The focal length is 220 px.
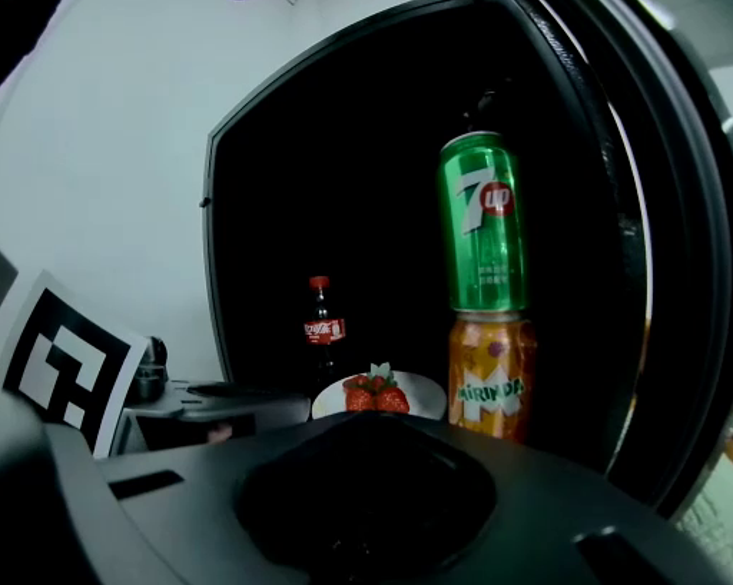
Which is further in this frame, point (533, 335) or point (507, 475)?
point (533, 335)

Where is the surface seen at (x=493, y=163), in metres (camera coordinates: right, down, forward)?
(0.069, -0.073, 0.100)

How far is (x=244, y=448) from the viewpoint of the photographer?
57 mm

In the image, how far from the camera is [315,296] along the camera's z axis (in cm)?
29.8

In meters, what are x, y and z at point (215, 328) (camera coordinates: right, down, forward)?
(-0.178, 0.039, 0.224)

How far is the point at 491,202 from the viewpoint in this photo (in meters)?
0.102

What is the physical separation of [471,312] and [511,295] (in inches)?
0.94

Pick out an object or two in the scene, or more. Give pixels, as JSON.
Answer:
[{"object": "plate", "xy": [423, 388]}]

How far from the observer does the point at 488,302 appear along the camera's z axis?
105 mm

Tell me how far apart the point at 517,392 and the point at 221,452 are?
5.62 inches

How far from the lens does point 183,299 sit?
0.425 m

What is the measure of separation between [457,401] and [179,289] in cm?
58.6

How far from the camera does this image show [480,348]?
0.361ft

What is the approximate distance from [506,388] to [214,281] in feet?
0.931

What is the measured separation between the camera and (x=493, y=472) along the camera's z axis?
46 millimetres

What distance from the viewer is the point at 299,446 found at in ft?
0.204

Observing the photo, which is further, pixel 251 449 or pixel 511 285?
pixel 511 285
